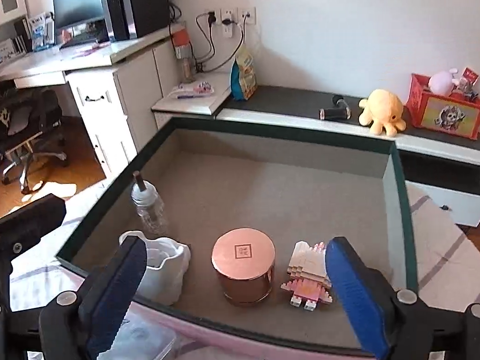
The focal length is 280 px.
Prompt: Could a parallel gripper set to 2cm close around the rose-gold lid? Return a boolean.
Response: False

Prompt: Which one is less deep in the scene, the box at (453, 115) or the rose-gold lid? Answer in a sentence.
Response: That's the rose-gold lid.

